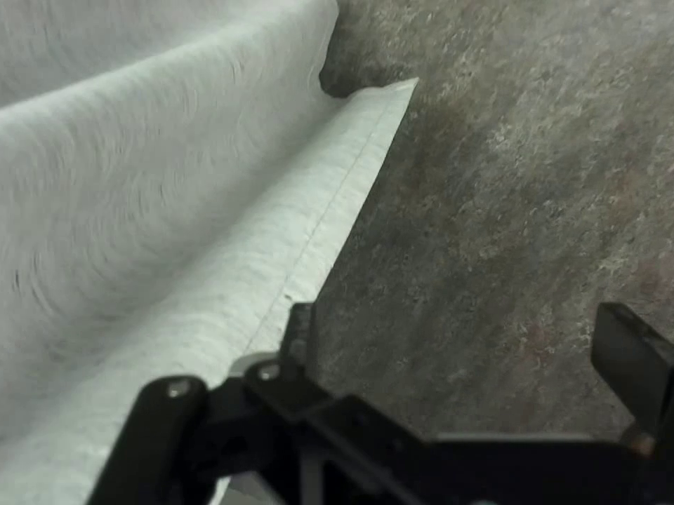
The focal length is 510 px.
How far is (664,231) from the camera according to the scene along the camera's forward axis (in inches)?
55.81

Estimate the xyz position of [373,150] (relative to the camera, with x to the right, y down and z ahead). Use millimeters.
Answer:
(60, -165, 831)

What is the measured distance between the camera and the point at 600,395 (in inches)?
68.52

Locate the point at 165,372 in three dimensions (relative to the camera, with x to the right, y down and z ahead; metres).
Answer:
(-0.117, 0.082, 0.355)

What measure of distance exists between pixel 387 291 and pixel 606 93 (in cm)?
85.5

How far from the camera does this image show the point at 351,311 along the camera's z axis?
1.782 m

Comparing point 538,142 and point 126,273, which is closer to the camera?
point 126,273

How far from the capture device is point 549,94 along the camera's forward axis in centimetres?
130.6

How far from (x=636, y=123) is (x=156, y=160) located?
4.011ft

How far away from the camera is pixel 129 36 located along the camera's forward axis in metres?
0.670

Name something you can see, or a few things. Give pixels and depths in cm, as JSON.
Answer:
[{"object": "curtain", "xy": [114, 210], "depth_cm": 55.1}]

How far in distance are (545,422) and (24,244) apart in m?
1.853

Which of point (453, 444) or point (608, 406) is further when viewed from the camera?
point (608, 406)

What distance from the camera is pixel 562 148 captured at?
1.365 metres

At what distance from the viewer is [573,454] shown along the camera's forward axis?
0.090 m

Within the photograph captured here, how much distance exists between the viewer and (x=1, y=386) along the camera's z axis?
396 mm

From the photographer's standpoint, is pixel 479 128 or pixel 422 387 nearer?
pixel 479 128

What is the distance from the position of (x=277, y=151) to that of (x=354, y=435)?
90.4cm
